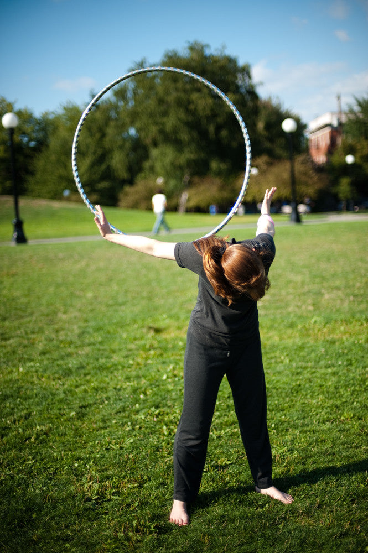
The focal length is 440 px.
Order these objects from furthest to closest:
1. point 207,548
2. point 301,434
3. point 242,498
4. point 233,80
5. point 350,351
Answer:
point 233,80 → point 350,351 → point 301,434 → point 242,498 → point 207,548

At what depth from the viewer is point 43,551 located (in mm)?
2684

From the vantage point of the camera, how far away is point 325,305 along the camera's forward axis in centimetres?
770

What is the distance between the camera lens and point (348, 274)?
394 inches

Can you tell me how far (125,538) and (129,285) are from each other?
779cm

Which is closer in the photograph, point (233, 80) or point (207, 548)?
point (207, 548)

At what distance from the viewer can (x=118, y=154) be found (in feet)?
170

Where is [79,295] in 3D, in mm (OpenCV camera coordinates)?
(-2265, 413, 9453)

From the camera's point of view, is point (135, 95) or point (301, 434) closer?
point (301, 434)

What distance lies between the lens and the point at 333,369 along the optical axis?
5.14 m

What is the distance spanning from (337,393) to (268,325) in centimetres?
228

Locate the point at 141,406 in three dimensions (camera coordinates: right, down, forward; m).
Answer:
(-0.43, 1.33, 4.47)

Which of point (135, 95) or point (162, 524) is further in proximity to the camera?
point (135, 95)

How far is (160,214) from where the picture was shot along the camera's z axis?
18.3 meters

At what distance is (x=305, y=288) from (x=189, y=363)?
6656 millimetres

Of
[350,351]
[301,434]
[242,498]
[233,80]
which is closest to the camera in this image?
[242,498]

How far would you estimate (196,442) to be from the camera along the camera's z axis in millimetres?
2828

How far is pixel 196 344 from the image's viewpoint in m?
2.78

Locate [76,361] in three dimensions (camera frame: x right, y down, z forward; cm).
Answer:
(-141, 111, 573)

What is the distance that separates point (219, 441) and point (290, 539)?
1203 millimetres

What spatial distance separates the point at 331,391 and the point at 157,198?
1370cm

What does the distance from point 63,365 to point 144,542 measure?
3.23 meters

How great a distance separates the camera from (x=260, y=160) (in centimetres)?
4778
